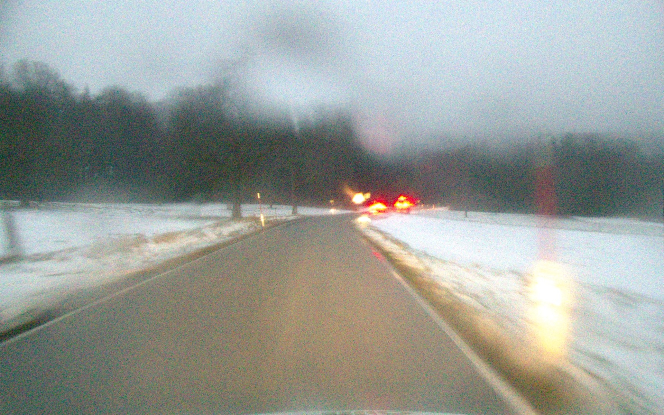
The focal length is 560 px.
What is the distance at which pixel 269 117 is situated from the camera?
42999 mm

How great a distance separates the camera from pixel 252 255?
53.3 ft

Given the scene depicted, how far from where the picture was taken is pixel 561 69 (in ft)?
19.9

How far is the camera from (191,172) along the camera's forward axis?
41.7 meters

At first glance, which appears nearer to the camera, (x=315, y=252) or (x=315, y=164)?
(x=315, y=252)

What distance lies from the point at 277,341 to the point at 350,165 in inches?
1992

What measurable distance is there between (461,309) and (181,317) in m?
4.10

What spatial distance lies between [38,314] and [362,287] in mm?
5373

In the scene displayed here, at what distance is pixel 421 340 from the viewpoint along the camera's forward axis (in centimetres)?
634

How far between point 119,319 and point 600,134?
6341mm

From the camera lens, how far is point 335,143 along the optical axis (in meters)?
56.6

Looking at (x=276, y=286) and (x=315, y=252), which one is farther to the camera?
(x=315, y=252)

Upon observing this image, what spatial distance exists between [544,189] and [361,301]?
362 centimetres

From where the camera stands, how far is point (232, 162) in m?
41.9

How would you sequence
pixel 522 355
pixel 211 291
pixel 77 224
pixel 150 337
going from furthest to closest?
pixel 77 224, pixel 211 291, pixel 150 337, pixel 522 355

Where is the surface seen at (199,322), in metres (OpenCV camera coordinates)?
(-1.79, 1.45, 7.21)

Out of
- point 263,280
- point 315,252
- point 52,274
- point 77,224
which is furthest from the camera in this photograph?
point 77,224

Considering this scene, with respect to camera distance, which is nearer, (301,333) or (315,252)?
(301,333)

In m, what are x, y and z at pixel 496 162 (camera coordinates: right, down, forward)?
(1.79, -0.44, 6.27)

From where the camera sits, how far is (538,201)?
246 inches

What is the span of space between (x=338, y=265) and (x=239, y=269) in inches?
94.4

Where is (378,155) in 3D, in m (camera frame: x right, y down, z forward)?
(4.12, -4.72, 56.43)

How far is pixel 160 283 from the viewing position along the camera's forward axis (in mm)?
10781
